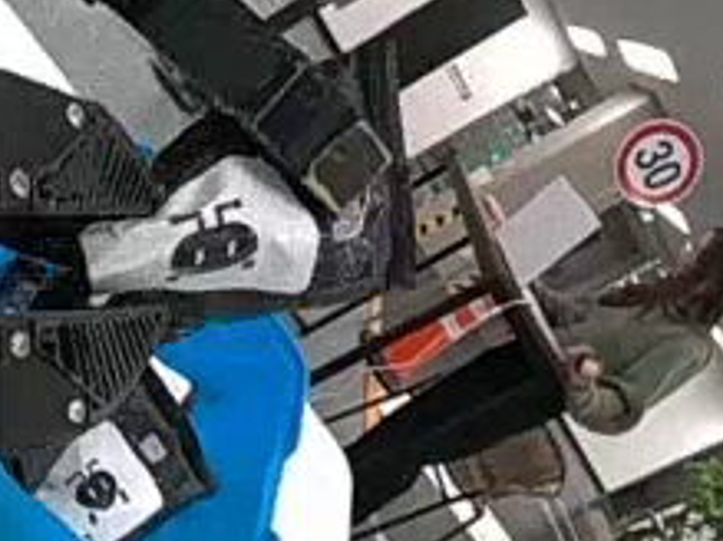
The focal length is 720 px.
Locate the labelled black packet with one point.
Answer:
(229,232)

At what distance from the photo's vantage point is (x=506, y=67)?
23.383ft

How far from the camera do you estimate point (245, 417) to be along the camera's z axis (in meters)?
0.545

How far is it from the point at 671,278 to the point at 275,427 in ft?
5.336

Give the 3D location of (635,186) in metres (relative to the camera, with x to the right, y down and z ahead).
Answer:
(1.388, -0.428, 3.577)

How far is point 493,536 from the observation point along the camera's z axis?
4.116 meters

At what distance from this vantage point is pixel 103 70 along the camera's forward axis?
2699 millimetres

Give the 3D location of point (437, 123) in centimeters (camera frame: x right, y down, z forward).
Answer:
(77.2, -149.8, 726.0)

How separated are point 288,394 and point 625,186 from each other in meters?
3.366

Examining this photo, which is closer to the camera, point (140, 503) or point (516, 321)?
point (140, 503)

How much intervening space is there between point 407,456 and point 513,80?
5.955m

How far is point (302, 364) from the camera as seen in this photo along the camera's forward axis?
0.593 metres

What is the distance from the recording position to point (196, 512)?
0.459m

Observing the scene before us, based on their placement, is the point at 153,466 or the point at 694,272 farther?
the point at 694,272

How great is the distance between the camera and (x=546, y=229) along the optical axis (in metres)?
1.765

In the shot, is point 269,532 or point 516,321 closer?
point 269,532

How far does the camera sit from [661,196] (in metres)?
3.595

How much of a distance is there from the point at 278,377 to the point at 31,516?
294 mm
